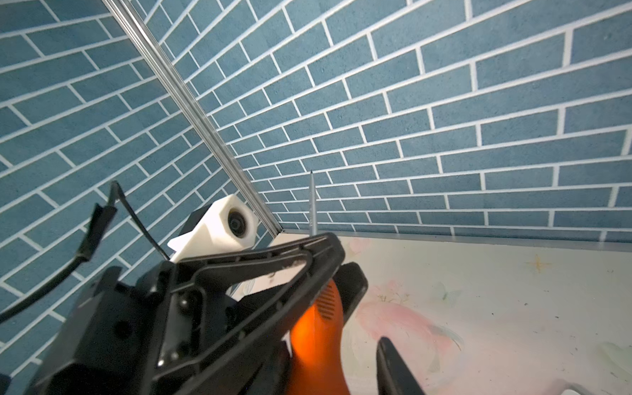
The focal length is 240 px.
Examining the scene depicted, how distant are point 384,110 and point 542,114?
216 millimetres

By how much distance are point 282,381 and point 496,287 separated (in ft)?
1.394

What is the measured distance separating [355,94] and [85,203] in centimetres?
56.7

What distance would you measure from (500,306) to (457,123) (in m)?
0.270

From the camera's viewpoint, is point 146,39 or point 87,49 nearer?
point 87,49

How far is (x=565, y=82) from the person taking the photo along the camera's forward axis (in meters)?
0.281

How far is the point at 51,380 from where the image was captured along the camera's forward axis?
0.242ft

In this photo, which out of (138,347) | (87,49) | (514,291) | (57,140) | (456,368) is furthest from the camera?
(87,49)

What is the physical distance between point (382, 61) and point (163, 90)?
550mm

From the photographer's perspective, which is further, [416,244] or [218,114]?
[218,114]

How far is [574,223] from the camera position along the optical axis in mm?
363

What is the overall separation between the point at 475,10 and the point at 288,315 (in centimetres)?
37.8

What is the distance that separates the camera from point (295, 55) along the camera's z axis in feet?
1.469

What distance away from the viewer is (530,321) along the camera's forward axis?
30.9 cm

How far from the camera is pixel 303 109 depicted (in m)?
0.509

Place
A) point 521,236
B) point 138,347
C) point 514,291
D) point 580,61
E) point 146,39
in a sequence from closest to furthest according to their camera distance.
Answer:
1. point 138,347
2. point 580,61
3. point 514,291
4. point 521,236
5. point 146,39

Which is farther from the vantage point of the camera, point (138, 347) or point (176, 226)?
point (176, 226)

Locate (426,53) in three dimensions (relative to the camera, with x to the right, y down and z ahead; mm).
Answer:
(156, -187, 341)

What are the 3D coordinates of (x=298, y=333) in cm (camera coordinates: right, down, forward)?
(-0.6, 4.8, 8.9)

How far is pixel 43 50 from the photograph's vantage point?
497 millimetres

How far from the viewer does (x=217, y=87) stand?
1.964 ft

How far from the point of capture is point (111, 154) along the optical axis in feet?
1.806

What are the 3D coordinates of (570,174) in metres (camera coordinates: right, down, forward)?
(0.369, -0.031, 0.329)
